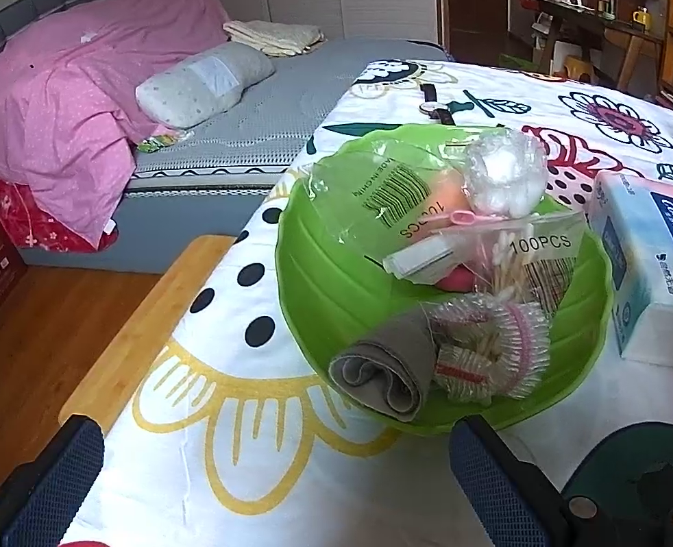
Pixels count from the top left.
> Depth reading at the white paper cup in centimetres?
no white paper cup in this image
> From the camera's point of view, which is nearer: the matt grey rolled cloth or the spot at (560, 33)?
matt grey rolled cloth
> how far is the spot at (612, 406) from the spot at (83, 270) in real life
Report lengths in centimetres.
162.2
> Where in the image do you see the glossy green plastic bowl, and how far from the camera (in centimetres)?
(325, 286), 21.8 cm
